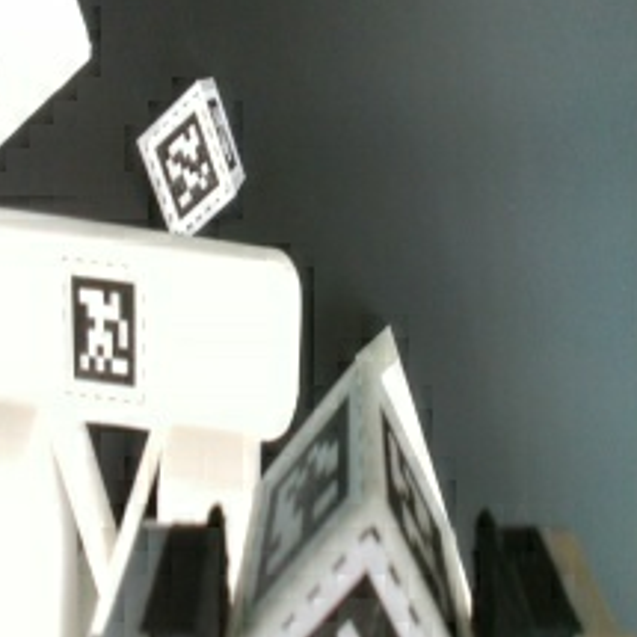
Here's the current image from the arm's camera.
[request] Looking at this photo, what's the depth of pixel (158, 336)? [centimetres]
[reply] 15.0 centimetres.
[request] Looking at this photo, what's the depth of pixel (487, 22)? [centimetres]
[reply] 22.1 centimetres.
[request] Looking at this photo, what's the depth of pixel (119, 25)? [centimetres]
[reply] 21.7 centimetres.
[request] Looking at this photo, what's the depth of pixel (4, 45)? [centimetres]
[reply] 21.4 centimetres.
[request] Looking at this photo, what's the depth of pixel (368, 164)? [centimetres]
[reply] 23.0 centimetres.
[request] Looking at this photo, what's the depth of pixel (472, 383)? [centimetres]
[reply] 25.1 centimetres.
